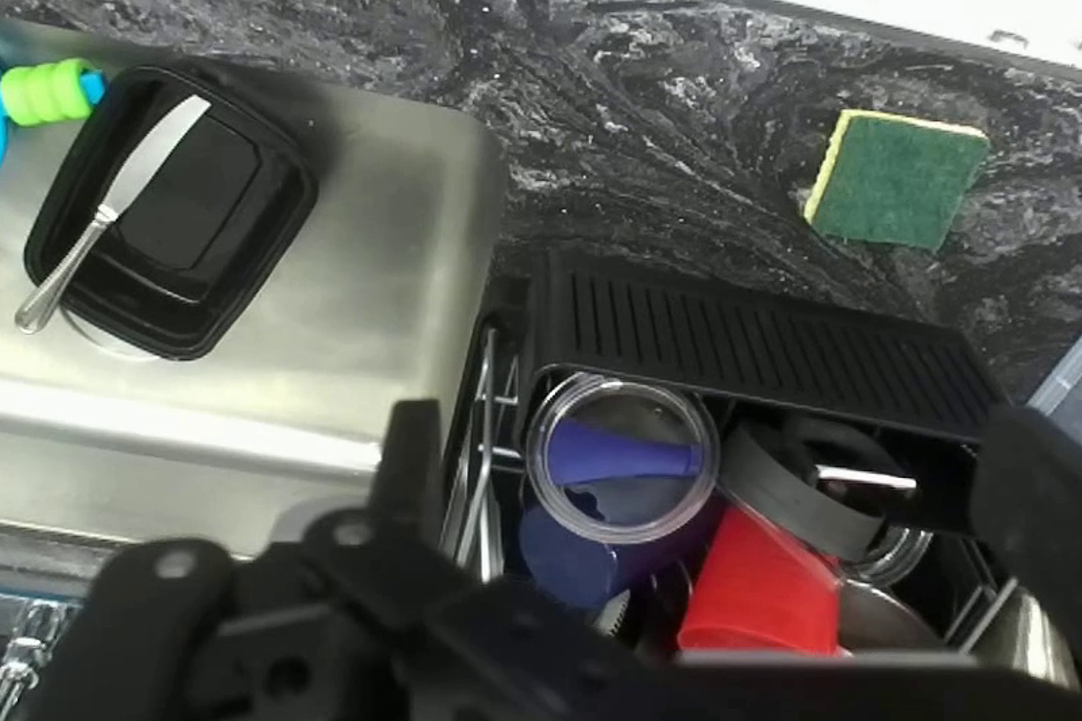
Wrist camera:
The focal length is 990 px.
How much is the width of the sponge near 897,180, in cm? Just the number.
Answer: 8.9
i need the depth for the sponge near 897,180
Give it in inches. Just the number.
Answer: 22.4
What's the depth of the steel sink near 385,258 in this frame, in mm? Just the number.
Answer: 766
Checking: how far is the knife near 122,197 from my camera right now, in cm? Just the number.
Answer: 71.6
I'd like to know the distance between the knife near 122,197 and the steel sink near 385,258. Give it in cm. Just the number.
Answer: 19.4
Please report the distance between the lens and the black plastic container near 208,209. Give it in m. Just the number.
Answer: 0.735
